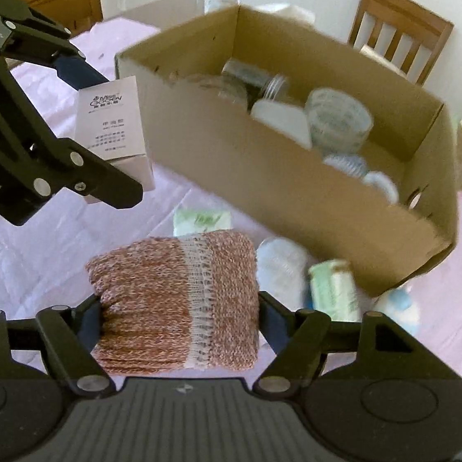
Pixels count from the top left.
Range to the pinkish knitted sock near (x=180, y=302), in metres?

It's 0.114 metres away.

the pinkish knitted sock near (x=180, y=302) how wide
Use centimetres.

Somewhere near 6.2 centimetres.

